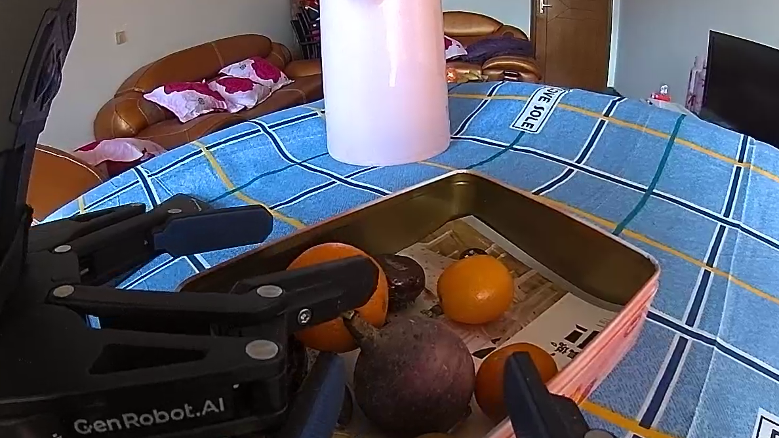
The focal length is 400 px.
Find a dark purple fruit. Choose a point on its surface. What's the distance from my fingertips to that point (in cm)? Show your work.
Where the fingertips would meet: at (424, 367), depth: about 12.9 cm
Dark purple fruit: at (403, 274), depth: about 21.1 cm
Forward = object depth - fingertip depth = 21.1 - 12.9 = 8.2 cm
Right of the fingertips: about -1.0 cm
Down from the fingertips: about -2.7 cm
Distance = sqrt(forward^2 + right^2 + down^2) = sqrt(8.2^2 + (-1.0)^2 + (-2.7)^2) = 8.7 cm
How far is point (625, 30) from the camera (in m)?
3.171
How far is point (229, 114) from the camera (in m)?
1.958
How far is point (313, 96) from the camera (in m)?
2.585
